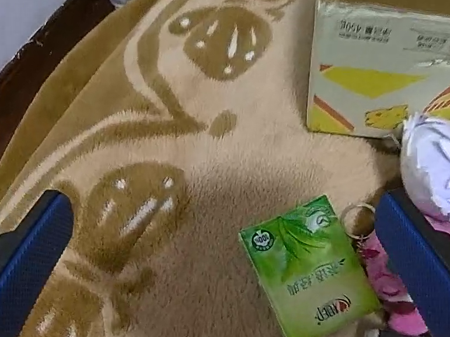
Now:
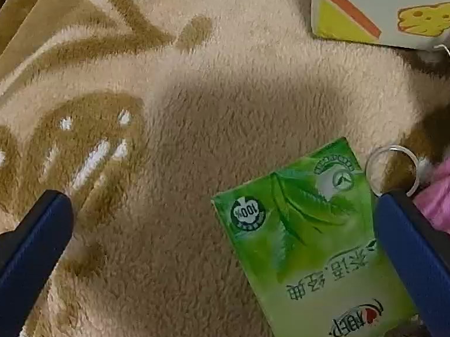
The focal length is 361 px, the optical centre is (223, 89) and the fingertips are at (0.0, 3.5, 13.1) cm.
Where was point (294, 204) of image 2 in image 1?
[292, 234]
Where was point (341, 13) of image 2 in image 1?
[327, 115]
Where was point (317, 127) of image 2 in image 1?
[309, 191]
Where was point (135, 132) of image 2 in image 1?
[179, 191]
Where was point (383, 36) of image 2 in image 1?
[356, 130]
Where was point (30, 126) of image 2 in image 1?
[91, 184]
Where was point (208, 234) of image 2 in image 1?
[231, 261]
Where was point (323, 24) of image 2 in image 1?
[314, 121]
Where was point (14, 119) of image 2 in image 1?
[77, 177]
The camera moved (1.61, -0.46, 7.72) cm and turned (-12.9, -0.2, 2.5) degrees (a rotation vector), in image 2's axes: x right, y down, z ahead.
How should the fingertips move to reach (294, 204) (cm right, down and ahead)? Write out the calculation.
Same point in image 1: (292, 234)
Lens distortion: too large to triangulate
Depth: about 11.5 cm
Right of the camera: about 2.4 cm
Down from the camera: about 3.8 cm
From the fingertips = (right, down, depth) - fingertips = (2.4, 3.8, 11.5) - (0.0, 3.5, 13.1) = (2.4, 0.3, -1.6) cm
Between the fingers? maybe
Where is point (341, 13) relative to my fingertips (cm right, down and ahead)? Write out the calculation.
Same point in image 1: (327, 115)
Lens distortion: too large to triangulate
Depth: about 14.8 cm
Right of the camera: about 5.1 cm
Down from the camera: about -3.3 cm
From the fingertips = (right, down, depth) - fingertips = (5.1, -3.3, 14.8) - (0.0, 3.5, 13.1) = (5.1, -6.8, 1.7) cm
Between the fingers? no
